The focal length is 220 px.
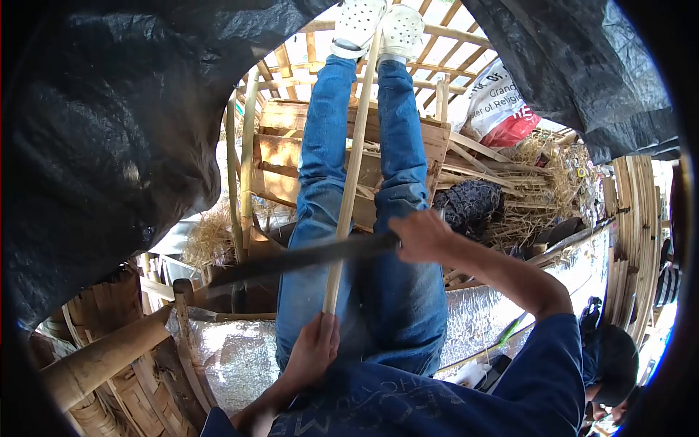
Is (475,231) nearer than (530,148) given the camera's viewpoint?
Yes

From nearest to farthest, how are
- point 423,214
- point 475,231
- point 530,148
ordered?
point 423,214 < point 475,231 < point 530,148

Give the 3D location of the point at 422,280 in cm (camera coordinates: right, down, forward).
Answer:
(13.8, 11.9, 37.8)

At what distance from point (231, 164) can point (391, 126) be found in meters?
0.489

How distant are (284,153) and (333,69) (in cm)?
30.5

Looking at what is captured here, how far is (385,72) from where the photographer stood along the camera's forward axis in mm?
495

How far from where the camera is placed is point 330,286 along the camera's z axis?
12.69 inches

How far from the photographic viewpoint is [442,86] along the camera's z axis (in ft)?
2.295

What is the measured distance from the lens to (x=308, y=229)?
417 millimetres

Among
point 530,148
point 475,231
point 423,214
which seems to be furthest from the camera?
point 530,148

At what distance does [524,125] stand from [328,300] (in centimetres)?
96.9

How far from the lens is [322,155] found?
0.439 meters

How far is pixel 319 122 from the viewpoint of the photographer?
1.480ft

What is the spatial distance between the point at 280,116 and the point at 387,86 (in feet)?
1.140

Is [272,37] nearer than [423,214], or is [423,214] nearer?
[423,214]

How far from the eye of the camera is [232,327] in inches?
17.61

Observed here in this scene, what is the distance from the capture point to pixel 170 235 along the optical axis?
2.847ft

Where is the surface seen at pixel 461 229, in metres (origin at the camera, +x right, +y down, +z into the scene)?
(0.431, 0.053, 0.764)

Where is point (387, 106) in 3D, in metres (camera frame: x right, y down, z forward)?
(0.103, -0.270, 0.504)

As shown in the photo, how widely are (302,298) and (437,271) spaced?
25.6 cm

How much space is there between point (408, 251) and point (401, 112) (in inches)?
12.96

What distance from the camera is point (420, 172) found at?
461mm
